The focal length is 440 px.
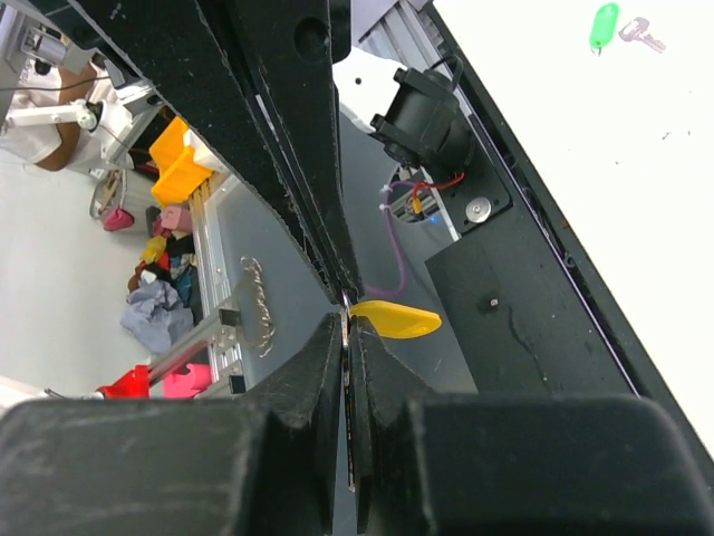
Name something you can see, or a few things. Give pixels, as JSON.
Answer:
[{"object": "keyring", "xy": [396, 319]}]

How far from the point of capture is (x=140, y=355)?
2228 millimetres

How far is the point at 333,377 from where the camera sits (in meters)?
0.092

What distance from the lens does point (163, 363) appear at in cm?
85.1

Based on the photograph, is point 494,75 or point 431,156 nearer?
point 431,156

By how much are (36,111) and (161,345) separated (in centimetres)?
139.4

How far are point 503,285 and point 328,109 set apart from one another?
0.399 metres

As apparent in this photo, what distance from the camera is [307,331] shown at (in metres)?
0.641

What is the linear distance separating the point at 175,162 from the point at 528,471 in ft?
3.032

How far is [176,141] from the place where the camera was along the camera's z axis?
0.902 m

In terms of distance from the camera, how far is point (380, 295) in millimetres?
571

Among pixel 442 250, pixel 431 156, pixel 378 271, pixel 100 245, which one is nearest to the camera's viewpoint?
pixel 431 156

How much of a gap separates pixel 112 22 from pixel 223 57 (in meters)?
0.021

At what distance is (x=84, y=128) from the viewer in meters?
1.160

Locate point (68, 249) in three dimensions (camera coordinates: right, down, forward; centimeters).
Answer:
(-147.5, -8.7, 224.2)

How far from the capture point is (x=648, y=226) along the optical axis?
39.1cm

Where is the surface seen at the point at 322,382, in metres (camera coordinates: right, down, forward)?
(-0.006, 0.023, 0.086)

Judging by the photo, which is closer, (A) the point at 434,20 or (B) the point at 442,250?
(B) the point at 442,250
